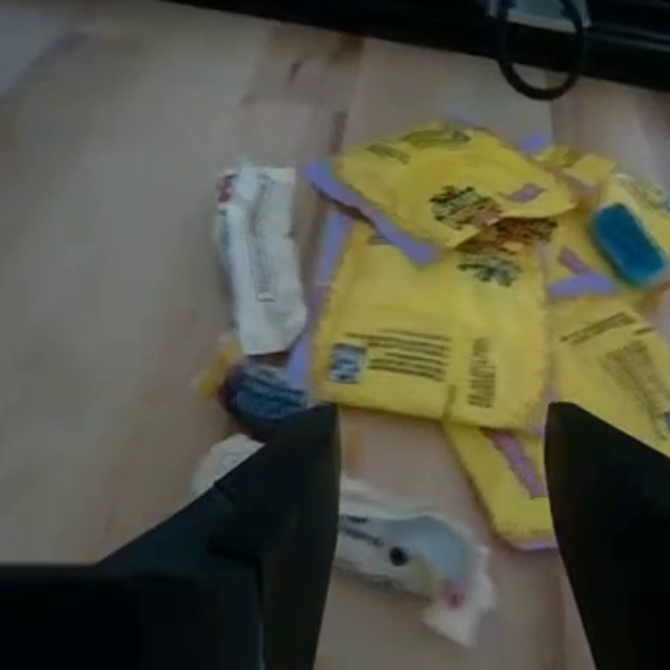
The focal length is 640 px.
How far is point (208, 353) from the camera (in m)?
0.189
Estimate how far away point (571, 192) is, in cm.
23.4
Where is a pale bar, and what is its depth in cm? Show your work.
Pixel: (257, 259)
Edges: (221, 261), (299, 254)
Size in the image = √((299 - 221)² + (261 - 254)²) = 78 px
Actual size ≈ 2.5 cm
Depth = focal length × actual size / size in the image = 640 × 2.5 / 78 = 20.5 cm
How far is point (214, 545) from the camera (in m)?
0.061
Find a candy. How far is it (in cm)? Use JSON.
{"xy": [443, 328], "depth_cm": 19.1}
